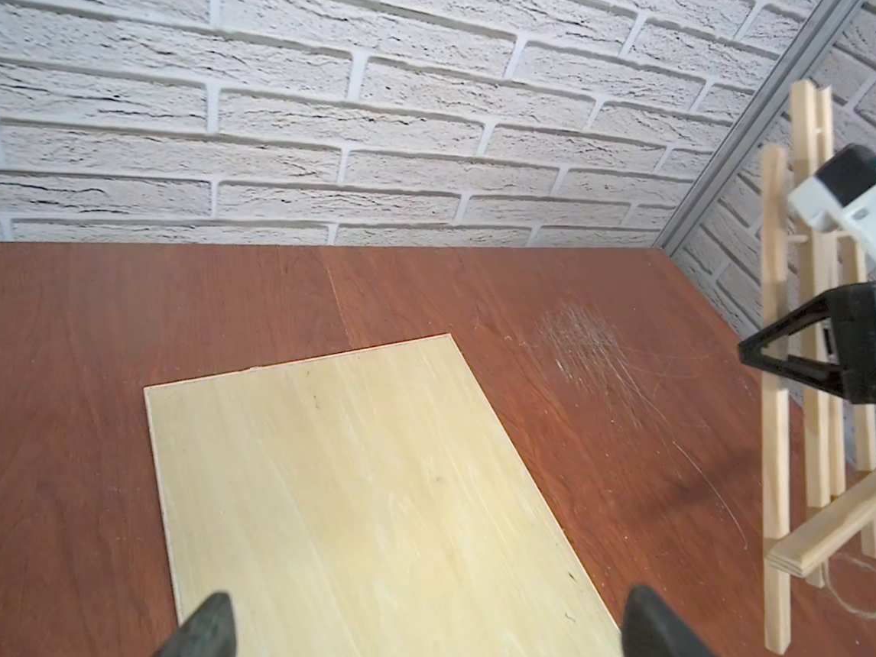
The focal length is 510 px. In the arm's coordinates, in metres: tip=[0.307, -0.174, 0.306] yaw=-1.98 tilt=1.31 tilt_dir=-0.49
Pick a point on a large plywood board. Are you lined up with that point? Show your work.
Large plywood board: at (351, 500)
Where the gripper would land, going straight down: below the picture
Error right in the picture ≈ 0.016 m
Error up in the picture ≈ 0.175 m
Picture right, in the arm's axes = (cos(yaw), sin(yaw)) = (cos(-1.98), sin(-1.98)) = (-0.398, -0.917)
Picture up, in the arm's axes = (-sin(yaw), cos(yaw)) = (0.917, -0.398)
Move = error right · picture right + error up · picture up = 0.016 · (-0.398, -0.917) + 0.175 · (0.917, -0.398) = (0.154, -0.084) m
Target = tip + move = (0.307, -0.174) + (0.154, -0.084) = (0.461, -0.258) m
Distance to move = √(0.154² + (-0.084)²) = 0.175 m
Lined up (within 0.02 m)? 0.175 ≥ 0.02, so no
